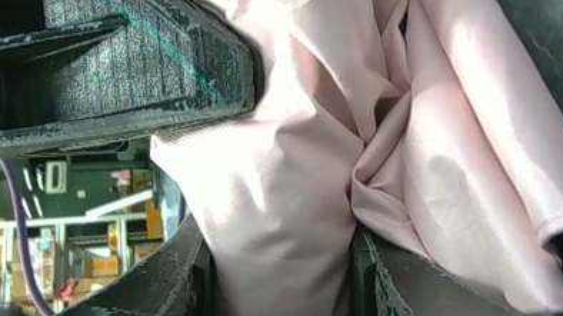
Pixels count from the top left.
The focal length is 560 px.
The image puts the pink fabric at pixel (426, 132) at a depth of 104mm.
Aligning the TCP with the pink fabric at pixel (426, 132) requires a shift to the right.
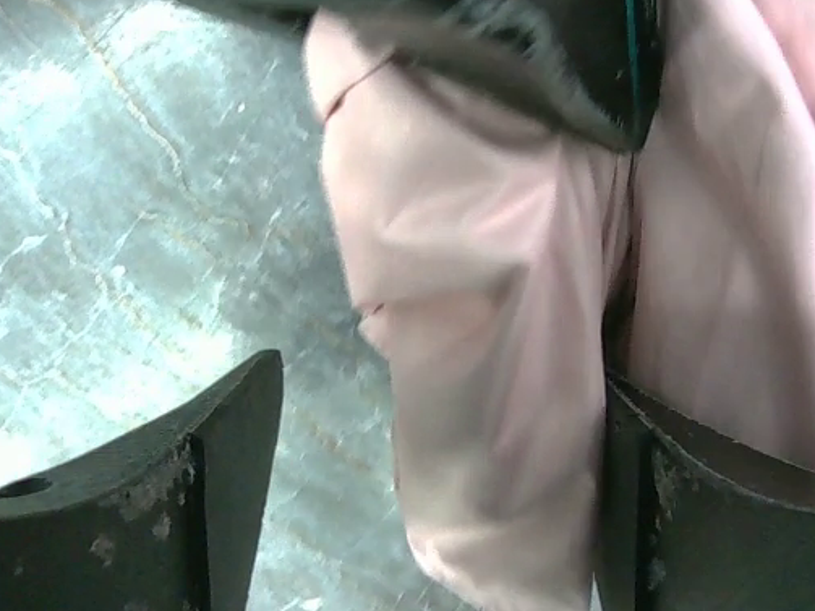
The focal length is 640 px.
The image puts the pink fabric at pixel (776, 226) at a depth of 98mm.
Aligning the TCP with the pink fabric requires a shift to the right.
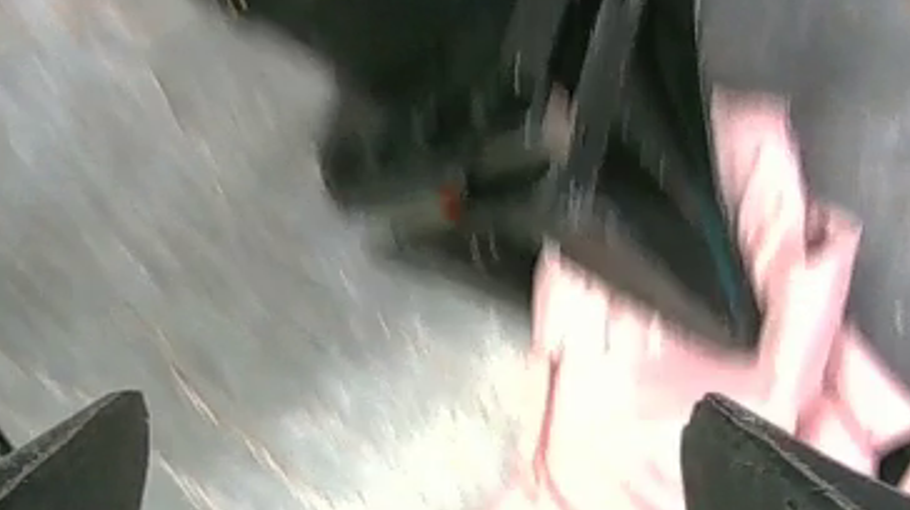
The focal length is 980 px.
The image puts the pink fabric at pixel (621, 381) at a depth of 230mm.
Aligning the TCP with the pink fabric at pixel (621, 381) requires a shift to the right.
